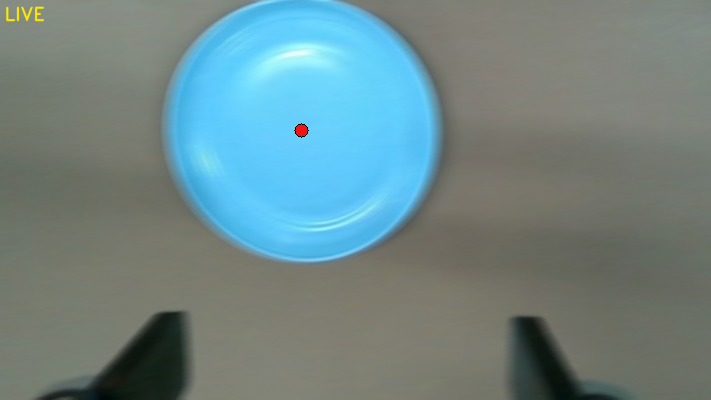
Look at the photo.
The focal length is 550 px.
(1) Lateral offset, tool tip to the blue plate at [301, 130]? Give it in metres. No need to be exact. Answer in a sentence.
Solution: In the left-right direction, the blue plate at [301, 130] is displaced from the claw by 0.05 m to the left.
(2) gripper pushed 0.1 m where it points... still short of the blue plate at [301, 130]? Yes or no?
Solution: Yes
